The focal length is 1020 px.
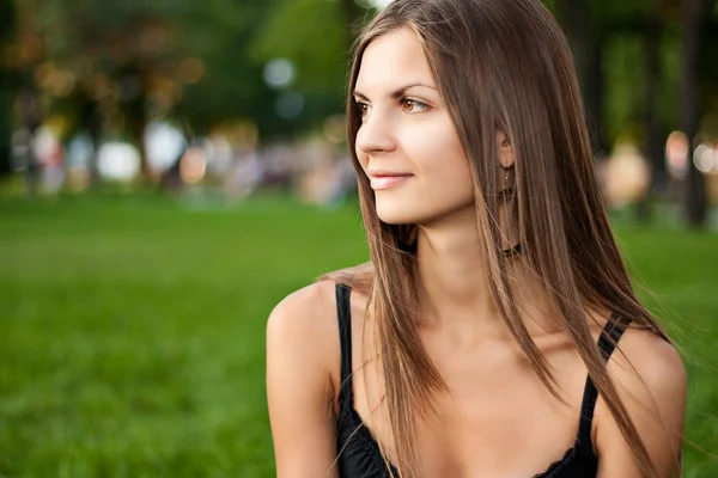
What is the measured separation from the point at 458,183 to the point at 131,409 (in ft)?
12.8

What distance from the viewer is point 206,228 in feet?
78.3

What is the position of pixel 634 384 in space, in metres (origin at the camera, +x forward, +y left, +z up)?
(2.62, -0.71, -0.37)

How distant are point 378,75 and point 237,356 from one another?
5249 millimetres

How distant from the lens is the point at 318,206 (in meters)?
39.2

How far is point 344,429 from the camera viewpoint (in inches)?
112

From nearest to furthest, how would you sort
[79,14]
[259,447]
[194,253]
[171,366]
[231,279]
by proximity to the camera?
[259,447], [171,366], [231,279], [194,253], [79,14]

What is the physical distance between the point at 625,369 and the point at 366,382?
70 centimetres

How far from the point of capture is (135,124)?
55156 mm

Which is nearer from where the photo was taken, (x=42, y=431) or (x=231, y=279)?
(x=42, y=431)

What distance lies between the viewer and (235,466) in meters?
4.77

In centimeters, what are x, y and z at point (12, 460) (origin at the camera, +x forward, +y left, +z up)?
(472, 160, -103)

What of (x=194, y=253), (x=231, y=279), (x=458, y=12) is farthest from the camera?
(x=194, y=253)

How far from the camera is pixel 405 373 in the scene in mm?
2787

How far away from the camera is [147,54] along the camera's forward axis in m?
48.2

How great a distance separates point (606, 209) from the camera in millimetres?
2855

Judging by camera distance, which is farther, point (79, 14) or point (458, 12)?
point (79, 14)

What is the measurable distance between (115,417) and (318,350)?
3238mm

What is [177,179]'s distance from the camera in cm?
5584

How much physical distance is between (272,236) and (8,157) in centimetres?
2483

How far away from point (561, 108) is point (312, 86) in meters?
38.7

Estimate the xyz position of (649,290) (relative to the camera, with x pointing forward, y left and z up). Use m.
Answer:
(2.96, -0.84, -0.15)

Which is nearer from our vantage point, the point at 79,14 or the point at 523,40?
the point at 523,40
